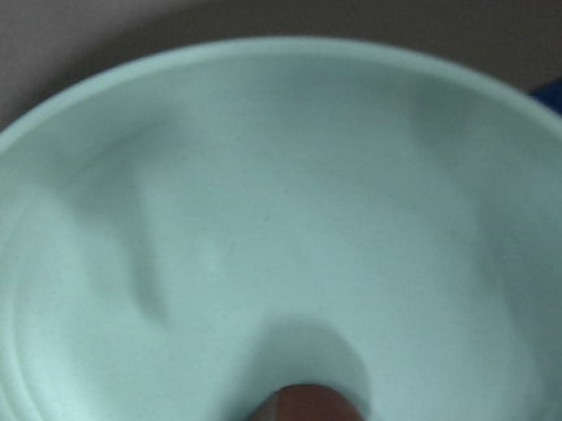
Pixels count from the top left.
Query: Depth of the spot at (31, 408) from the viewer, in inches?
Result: 8 in.
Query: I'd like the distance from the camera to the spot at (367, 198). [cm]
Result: 17 cm.
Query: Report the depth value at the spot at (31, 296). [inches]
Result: 7 in.
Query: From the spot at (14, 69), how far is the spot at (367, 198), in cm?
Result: 10 cm.
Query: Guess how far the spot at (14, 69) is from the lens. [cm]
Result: 16 cm.
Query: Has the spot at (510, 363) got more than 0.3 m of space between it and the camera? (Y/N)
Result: N.
